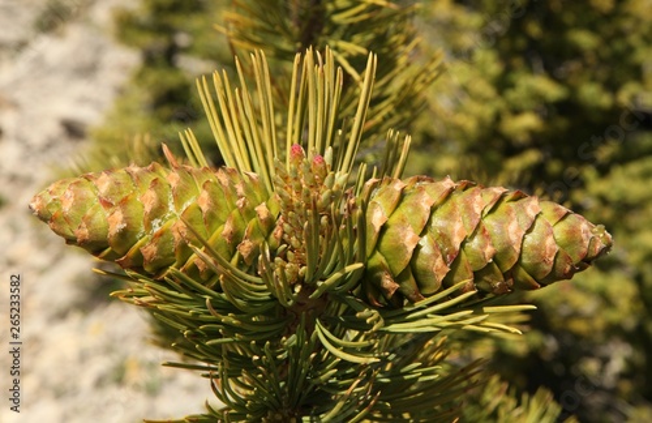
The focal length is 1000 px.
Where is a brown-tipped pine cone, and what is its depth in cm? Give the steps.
Position in the image: (470, 239)
Edges: (368, 236), (610, 242)
Span in the image = √((610 − 368)² + (242 − 236)²) = 242 px
True span ≈ 9.0 cm
Distance = focal length × true span / span in the image = 1000 × 9.0 / 242 = 37.2 cm
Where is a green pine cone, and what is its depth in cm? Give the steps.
Position in the image: (161, 216)
Edges: (33, 210), (275, 218)
Span in the image = √((275 − 33)² + (218 − 210)²) = 242 px
True span ≈ 9.0 cm
Distance = focal length × true span / span in the image = 1000 × 9.0 / 242 = 37.2 cm
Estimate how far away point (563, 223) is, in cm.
36.6
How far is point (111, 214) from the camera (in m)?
0.365
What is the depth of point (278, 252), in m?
0.386
